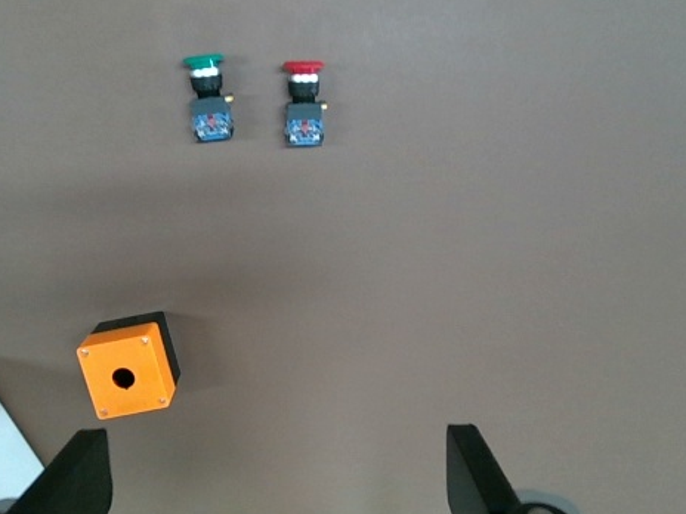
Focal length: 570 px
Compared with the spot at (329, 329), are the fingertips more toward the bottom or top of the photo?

Bottom.

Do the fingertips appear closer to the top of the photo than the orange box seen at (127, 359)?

No.

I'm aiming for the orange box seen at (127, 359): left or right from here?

Left.

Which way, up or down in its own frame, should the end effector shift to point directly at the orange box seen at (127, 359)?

Down.

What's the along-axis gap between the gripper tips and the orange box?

37.4 cm.

